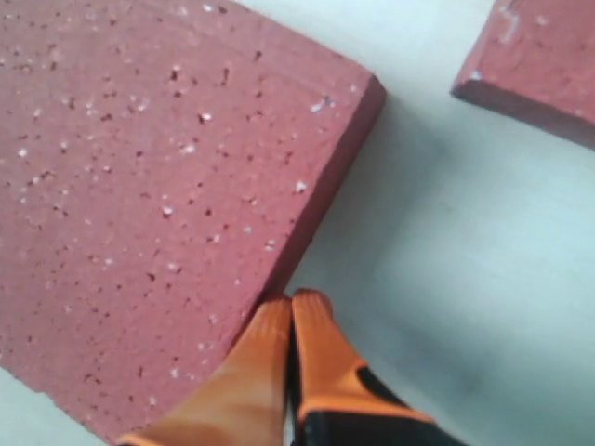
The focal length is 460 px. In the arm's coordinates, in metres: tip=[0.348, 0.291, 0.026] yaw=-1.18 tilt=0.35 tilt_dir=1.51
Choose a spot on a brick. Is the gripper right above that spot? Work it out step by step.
Brick: at (182, 137)
Going straight down, the gripper lands at: (325, 278)
Offset right in the image ≈ -0.026 m
Offset up in the image ≈ 0.049 m
Image right, in the arm's axes = (cos(yaw), sin(yaw)) = (cos(-1.18), sin(-1.18)) = (0.381, -0.925)
Image up, in the arm's axes = (-sin(yaw), cos(yaw)) = (0.925, 0.381)
Move = offset right · image right + offset up · image up = -0.026 · (0.381, -0.925) + 0.049 · (0.925, 0.381) = (0.035, 0.043) m
Target = tip + move = (0.348, 0.291) + (0.035, 0.043) = (0.383, 0.334) m
Length of the move = √(0.035² + 0.043²) = 0.055 m
Lined up (within 0.02 m)? 0.055 ≥ 0.02, so no
